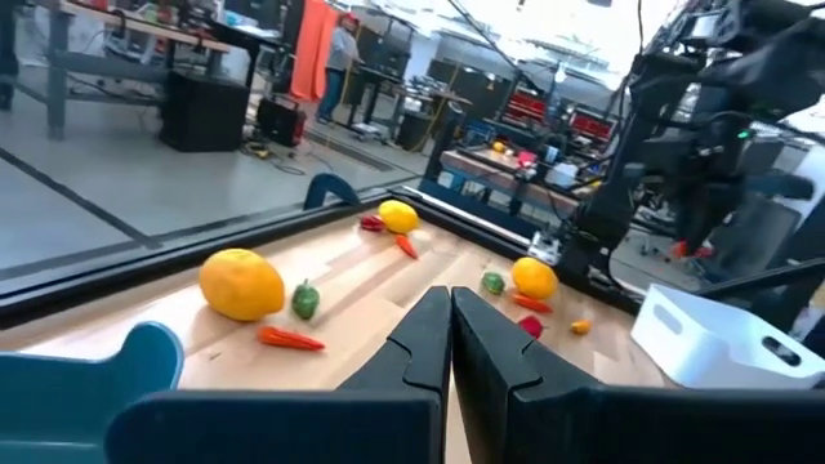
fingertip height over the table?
19.2 cm
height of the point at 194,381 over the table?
0.0 cm
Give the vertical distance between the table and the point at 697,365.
4.1 cm
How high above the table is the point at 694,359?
4.6 cm
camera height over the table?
24.4 cm
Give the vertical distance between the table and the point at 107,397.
4.4 cm
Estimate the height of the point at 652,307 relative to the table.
5.9 cm
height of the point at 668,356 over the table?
2.6 cm
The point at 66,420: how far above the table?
2.7 cm
